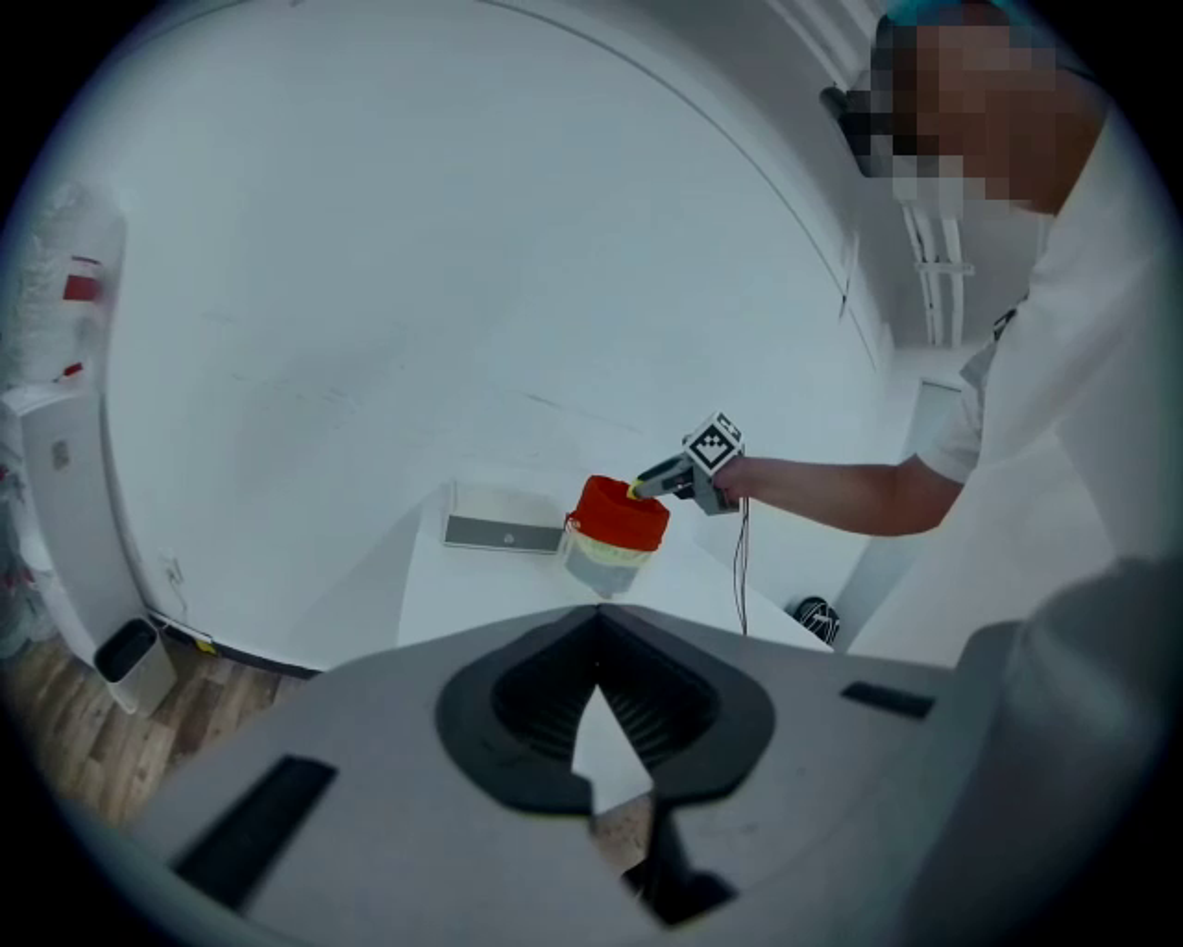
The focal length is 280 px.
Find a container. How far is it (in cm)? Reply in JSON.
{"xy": [614, 533], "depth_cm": 47.2}
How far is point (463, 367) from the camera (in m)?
0.513
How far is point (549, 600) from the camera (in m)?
0.445
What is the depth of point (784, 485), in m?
0.381
